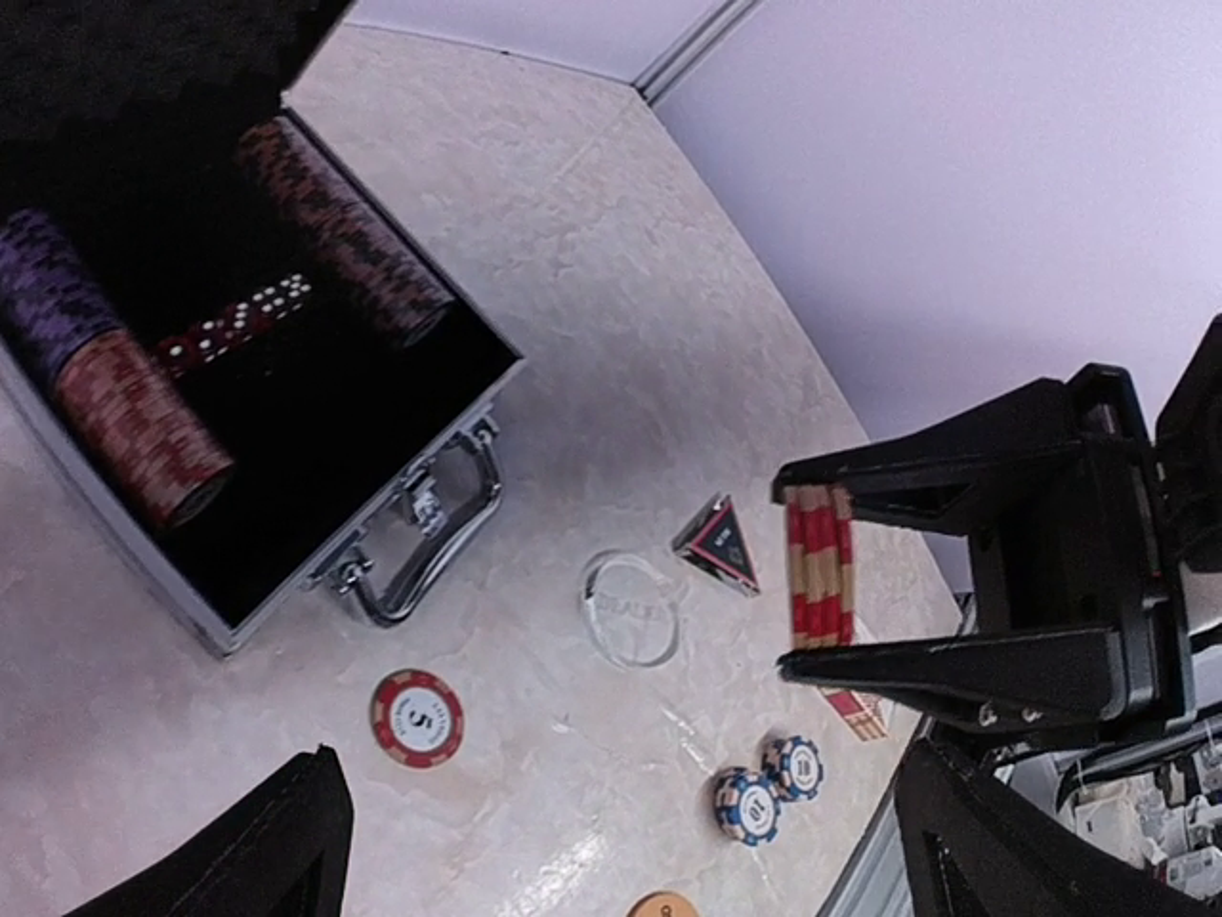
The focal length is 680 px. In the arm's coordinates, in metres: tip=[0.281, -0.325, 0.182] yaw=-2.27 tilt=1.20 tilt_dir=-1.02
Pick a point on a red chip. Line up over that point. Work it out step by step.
Red chip: pixel (413, 711)
Spot straight below the gripper: (319, 823)
Offset right in the picture ≈ 0.032 m
Offset up in the picture ≈ 0.050 m
Picture right, in the arm's axes = (cos(yaw), sin(yaw)) = (cos(-2.27), sin(-2.27)) = (-0.644, -0.765)
Picture up, in the arm's axes = (-sin(yaw), cos(yaw)) = (0.765, -0.644)
Move = offset right * picture right + offset up * picture up = 0.032 * (-0.644, -0.765) + 0.050 * (0.765, -0.644) = (0.018, -0.057) m
Target = tip + move = (0.281, -0.325) + (0.018, -0.057) = (0.299, -0.382) m
Distance to move = sqrt(0.018^2 + (-0.057)^2) = 0.060 m
Lined up to begin with (within 0.02 m)? 0.060 >= 0.02, so no
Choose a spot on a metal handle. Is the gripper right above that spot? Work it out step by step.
Metal handle: pixel (447, 533)
Spot straight below the gripper: (319, 823)
Offset right in the picture ≈ 0.036 m
Offset up in the picture ≈ 0.132 m
Picture right, in the arm's axes = (cos(yaw), sin(yaw)) = (cos(-2.27), sin(-2.27)) = (-0.644, -0.765)
Picture up, in the arm's axes = (-sin(yaw), cos(yaw)) = (0.765, -0.644)
Move = offset right * picture right + offset up * picture up = 0.036 * (-0.644, -0.765) + 0.132 * (0.765, -0.644) = (0.078, -0.113) m
Target = tip + move = (0.281, -0.325) + (0.078, -0.113) = (0.359, -0.438) m
Distance to move = sqrt(0.078^2 + (-0.113)^2) = 0.137 m
Lined up (within 0.02 m)? 0.137 >= 0.02, so no
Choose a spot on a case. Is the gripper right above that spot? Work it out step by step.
Case: pixel (134, 104)
Spot straight below the gripper: (319, 823)
Offset right in the picture ≈ -0.182 m
Offset up in the picture ≈ 0.248 m
Picture right, in the arm's axes = (cos(yaw), sin(yaw)) = (cos(-2.27), sin(-2.27)) = (-0.644, -0.765)
Picture up, in the arm's axes = (-sin(yaw), cos(yaw)) = (0.765, -0.644)
Move = offset right * picture right + offset up * picture up = -0.182 * (-0.644, -0.765) + 0.248 * (0.765, -0.644) = (0.307, -0.020) m
Target = tip + move = (0.281, -0.325) + (0.307, -0.020) = (0.588, -0.345) m
Distance to move = sqrt(0.307^2 + (-0.020)^2) = 0.308 m
Lined up (within 0.02 m)? 0.308 >= 0.02, so no
